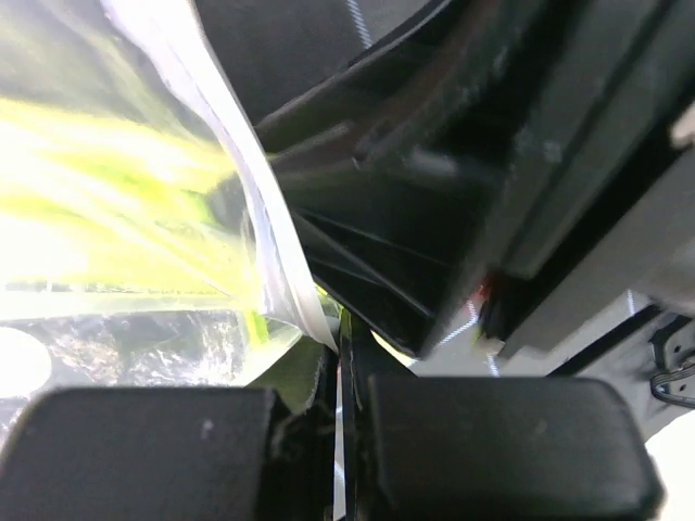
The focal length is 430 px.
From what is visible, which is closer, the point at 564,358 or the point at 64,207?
the point at 64,207

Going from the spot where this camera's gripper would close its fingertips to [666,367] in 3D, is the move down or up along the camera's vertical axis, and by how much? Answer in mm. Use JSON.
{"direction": "down", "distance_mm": 55}

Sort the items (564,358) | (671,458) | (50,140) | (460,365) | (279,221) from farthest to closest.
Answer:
(671,458), (564,358), (460,365), (50,140), (279,221)

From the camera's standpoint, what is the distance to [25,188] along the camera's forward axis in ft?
0.570

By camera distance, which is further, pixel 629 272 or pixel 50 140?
pixel 50 140

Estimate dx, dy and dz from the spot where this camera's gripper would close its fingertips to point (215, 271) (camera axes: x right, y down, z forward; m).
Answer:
(-0.059, -0.014, 0.050)

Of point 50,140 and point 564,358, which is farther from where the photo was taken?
point 564,358

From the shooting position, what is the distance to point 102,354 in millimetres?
196

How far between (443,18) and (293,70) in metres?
0.085

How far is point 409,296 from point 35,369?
0.587 ft

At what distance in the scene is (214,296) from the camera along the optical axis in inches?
7.93

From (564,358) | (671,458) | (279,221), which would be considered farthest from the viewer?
(671,458)

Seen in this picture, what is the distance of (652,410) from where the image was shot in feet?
1.036

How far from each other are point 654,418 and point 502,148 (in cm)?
35.2

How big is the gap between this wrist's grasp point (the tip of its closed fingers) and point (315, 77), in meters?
0.093

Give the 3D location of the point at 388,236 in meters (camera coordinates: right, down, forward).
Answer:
(0.010, -0.007, 0.104)

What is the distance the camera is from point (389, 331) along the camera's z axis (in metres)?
0.119

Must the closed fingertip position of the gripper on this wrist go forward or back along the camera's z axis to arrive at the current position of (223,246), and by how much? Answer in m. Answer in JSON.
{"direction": "forward", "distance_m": 0.047}

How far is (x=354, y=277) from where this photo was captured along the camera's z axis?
124 mm

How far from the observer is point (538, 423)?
0.032 m

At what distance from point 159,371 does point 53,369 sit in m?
0.045

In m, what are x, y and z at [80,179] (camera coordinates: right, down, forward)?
(-0.113, -0.035, 0.178)

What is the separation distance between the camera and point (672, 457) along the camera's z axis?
13.68 inches

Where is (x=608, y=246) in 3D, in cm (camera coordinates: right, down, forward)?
(4.1, -0.3, 6.7)

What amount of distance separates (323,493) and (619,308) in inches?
10.68

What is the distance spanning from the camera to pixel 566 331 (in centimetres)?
8.6

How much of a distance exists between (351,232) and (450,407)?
3.14 inches
